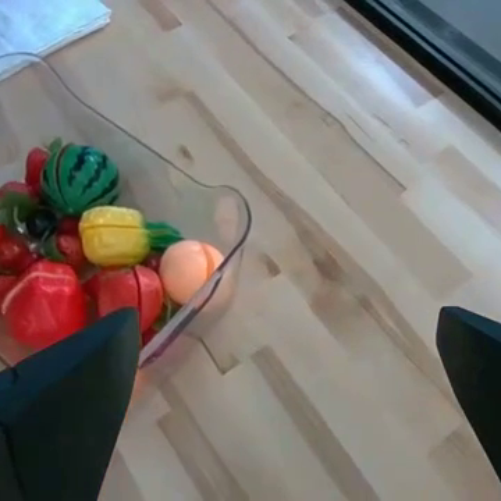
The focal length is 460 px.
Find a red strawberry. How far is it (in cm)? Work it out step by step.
Location: (36, 157)
Endpoints: (29, 186), (40, 147)
Size in pixels = √((40 - 29)² + (186 - 147)²) = 41 px
True size ≈ 3.4 cm
Distance = focal length × true size / size in pixels = 460 × 3.4 / 41 = 38.1 cm
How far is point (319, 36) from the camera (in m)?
0.517
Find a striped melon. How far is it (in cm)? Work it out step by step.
Location: (81, 174)
Endpoints: (42, 178), (118, 178)
Size in pixels = 118 - 42 = 76 px
True size ≈ 5.8 cm
Distance = focal length × true size / size in pixels = 460 × 5.8 / 76 = 35.1 cm
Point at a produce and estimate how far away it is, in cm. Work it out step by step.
Location: (120, 237)
Endpoints: (81, 236), (181, 236)
Size in pixels = 181 - 81 = 100 px
True size ≈ 7.6 cm
Distance = focal length × true size / size in pixels = 460 × 7.6 / 100 = 35.0 cm
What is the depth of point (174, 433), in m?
0.323
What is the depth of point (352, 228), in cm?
40.2
